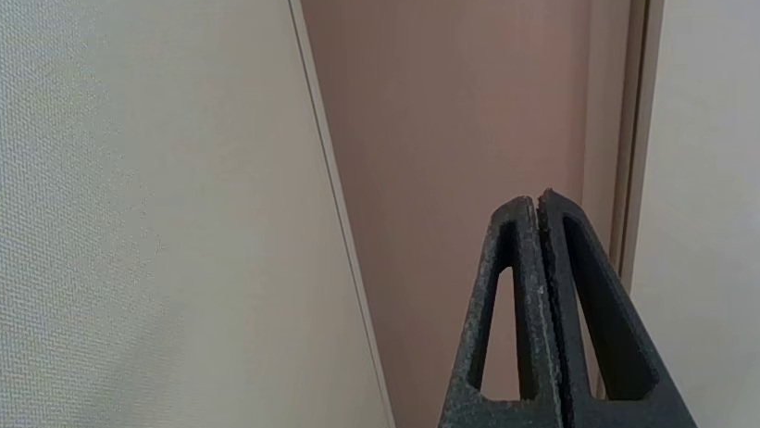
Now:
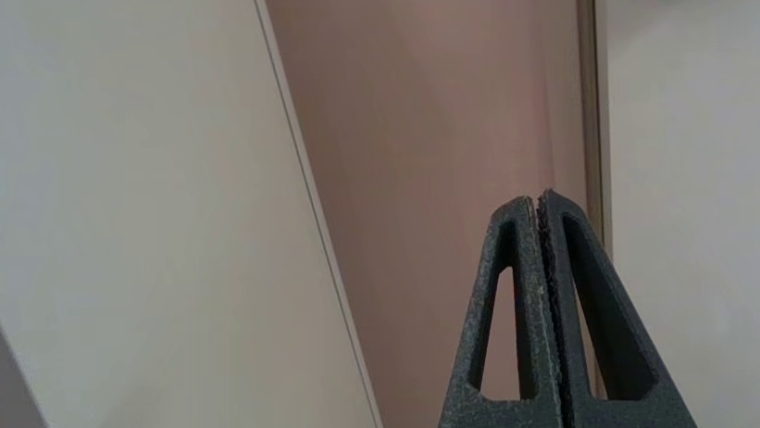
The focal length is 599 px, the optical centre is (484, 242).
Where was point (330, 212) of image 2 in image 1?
[319, 36]
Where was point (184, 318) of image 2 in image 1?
[71, 60]
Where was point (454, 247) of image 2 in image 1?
[462, 94]
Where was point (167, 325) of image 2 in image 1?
[35, 57]
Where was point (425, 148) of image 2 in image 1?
out of view
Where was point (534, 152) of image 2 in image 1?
out of view
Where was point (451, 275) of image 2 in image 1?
[456, 128]
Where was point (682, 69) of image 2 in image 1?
out of view
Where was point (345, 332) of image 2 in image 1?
[326, 175]
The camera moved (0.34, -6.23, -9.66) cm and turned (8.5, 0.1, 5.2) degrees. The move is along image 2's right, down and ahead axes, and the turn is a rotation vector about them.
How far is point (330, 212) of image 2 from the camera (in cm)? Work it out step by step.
Same point in image 1: (319, 36)
Lens distortion: small
Corrected for the turn = (319, 36) rotated by (-8.5, -0.1, -5.2) degrees = (311, 146)
Parallax in y = 146 − 212 = -66 px
Pixels from centre = 146 − 242 = -96 px
Depth = (focal length × move down − pixels from centre × move ahead) ÷ parallax = (599 × (-6.23) − (-96) × (-9.66)) ÷ (-66) = (-3731.77 − 927.36) ÷ (-66) = -4659.13 ÷ (-66) = 70.6 cm
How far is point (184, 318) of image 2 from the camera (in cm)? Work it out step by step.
Same point in image 1: (71, 60)
Lens distortion: too large to triangulate
Depth ≈ 32.6 cm
